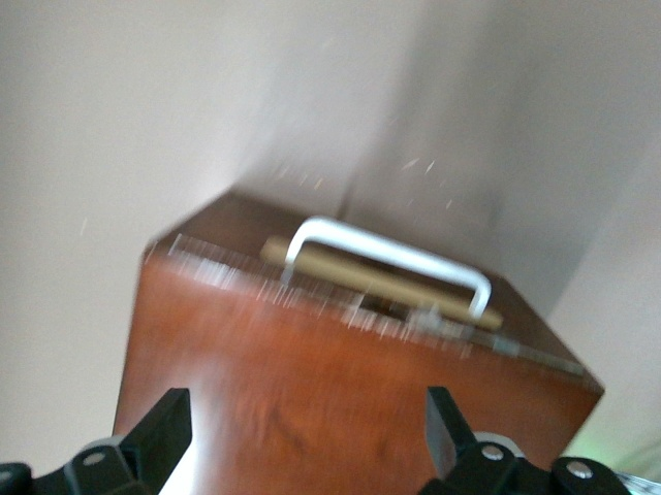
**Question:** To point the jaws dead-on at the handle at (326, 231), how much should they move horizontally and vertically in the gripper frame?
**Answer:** 0.5 centimetres right, 6.5 centimetres up.

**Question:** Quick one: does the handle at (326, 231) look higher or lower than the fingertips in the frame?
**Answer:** Higher.

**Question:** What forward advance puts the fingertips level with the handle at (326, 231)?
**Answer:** 16.4 centimetres.

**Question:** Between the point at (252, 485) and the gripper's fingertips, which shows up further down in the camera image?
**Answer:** The point at (252, 485).

